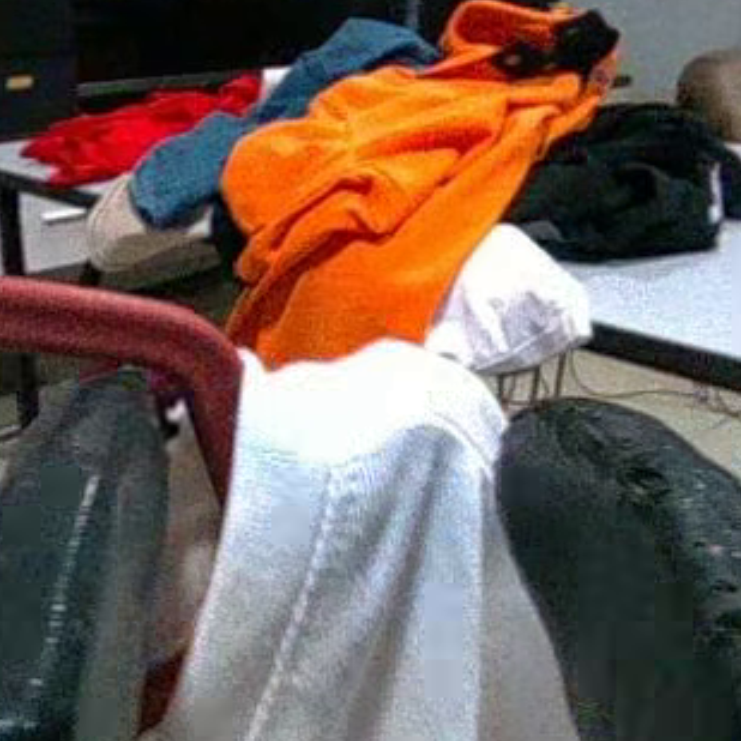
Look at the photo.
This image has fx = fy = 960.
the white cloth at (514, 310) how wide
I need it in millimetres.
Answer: 90 millimetres.
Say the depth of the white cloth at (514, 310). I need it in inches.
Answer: 24.1 inches.
